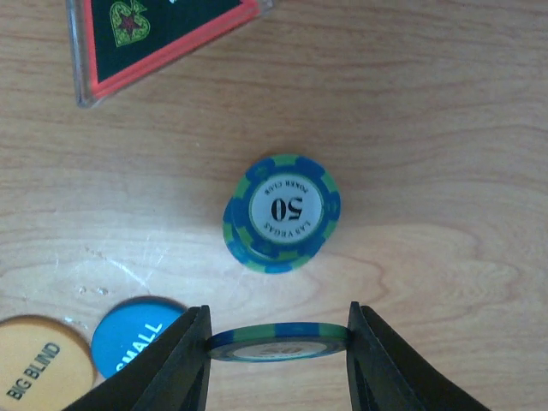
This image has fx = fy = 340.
point (290,80) z-depth: 11.5 cm
distance camera to point (38,28): 10.5 cm
point (514,137) / point (290,80) distance: 8.8 cm
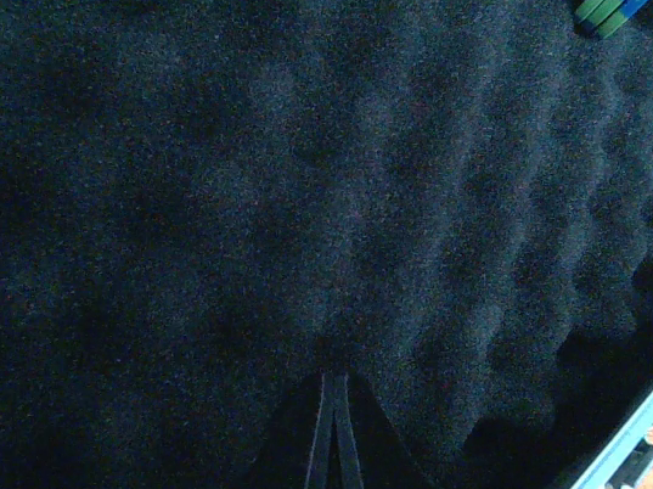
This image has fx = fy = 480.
point (420,375) z-depth: 11.7 cm
distance camera to point (150,187): 9.8 cm
point (460,451) / point (420,375) distance: 2.2 cm
